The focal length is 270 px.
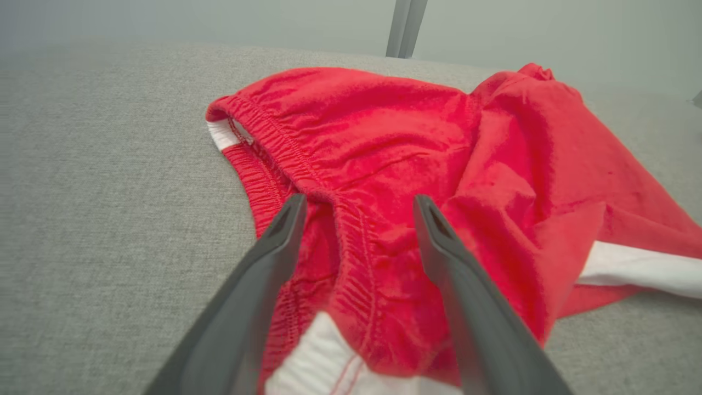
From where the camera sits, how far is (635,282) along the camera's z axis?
130mm

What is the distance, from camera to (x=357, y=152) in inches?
6.09

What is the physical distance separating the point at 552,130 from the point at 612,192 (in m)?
0.048

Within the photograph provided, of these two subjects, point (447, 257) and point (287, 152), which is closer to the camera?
point (447, 257)

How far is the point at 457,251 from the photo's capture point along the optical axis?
0.257 ft

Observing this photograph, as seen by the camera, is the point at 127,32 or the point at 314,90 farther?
the point at 127,32

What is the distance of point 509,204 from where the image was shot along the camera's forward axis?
0.129 meters

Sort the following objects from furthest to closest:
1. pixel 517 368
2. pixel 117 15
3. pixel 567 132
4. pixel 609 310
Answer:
pixel 117 15, pixel 567 132, pixel 609 310, pixel 517 368

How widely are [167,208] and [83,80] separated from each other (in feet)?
0.539

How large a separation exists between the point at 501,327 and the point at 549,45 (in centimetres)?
77.3

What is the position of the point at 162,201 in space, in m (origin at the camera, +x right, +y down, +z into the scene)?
(-0.098, 0.006, 0.137)

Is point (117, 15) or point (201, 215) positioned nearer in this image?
point (201, 215)

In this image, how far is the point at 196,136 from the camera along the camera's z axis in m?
0.170

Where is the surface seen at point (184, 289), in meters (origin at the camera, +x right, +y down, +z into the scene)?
(-0.071, 0.043, 0.113)

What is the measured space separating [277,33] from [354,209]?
0.525 metres

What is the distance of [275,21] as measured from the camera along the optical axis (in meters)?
0.506

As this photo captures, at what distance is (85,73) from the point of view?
0.677 feet

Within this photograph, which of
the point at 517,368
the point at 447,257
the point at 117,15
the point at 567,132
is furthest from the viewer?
the point at 117,15

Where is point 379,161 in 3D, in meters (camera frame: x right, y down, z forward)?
(0.016, -0.016, 0.155)

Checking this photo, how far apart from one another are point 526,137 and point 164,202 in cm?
20.8

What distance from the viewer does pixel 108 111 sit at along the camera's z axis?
178 mm

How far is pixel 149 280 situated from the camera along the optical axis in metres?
0.113

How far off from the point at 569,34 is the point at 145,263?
0.835 meters
